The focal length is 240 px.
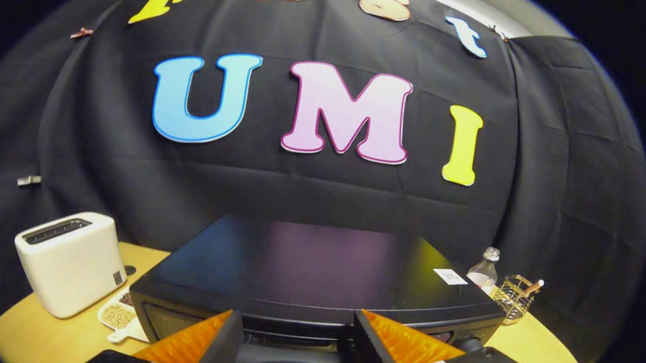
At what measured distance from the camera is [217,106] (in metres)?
0.587

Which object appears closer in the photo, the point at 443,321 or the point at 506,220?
the point at 443,321

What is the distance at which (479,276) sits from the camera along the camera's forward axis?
330 millimetres

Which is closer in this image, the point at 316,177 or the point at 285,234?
the point at 285,234

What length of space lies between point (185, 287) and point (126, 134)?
66.2 cm

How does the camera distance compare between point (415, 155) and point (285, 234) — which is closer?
point (285, 234)

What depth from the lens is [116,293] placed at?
11.00 inches

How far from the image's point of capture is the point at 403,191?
0.700 meters

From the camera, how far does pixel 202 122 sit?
22.87 inches

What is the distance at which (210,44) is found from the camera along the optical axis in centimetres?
56.7

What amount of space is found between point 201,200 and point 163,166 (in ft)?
0.515

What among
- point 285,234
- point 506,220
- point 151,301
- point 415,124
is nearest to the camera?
point 151,301

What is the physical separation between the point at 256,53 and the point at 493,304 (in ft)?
2.594

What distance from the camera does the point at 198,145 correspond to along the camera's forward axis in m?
0.583

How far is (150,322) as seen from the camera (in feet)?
0.398

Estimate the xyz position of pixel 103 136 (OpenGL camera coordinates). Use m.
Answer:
(-0.649, 0.196, -0.504)

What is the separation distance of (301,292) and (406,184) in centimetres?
60.8

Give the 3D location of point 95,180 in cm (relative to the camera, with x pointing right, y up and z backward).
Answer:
(-69.2, 4.4, -50.7)

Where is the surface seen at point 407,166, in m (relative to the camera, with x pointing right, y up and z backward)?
(0.250, 0.057, -0.697)

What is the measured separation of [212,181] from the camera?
596 millimetres

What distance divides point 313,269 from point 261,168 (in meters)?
0.466

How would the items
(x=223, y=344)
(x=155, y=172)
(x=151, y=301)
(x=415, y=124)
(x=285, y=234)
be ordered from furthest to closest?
(x=415, y=124)
(x=155, y=172)
(x=285, y=234)
(x=151, y=301)
(x=223, y=344)

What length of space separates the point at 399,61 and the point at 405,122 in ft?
0.819
